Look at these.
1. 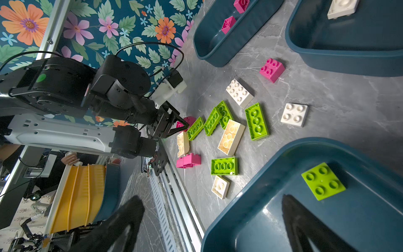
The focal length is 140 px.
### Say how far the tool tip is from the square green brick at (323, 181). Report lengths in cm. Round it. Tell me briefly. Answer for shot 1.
15 cm away.

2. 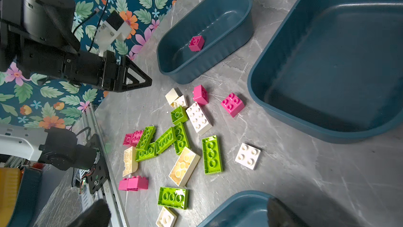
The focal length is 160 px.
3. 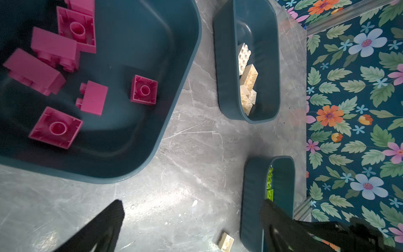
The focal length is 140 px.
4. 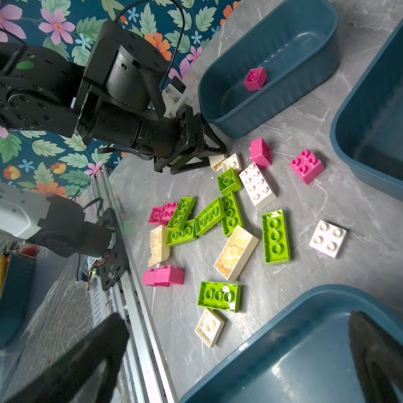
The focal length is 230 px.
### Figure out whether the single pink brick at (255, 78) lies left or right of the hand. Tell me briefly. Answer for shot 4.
right

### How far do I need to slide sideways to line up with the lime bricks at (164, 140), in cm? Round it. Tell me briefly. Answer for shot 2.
For the lime bricks at (164, 140): 4 cm to the left.

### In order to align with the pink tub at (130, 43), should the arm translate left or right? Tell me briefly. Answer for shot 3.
The pink tub at (130, 43)? left.

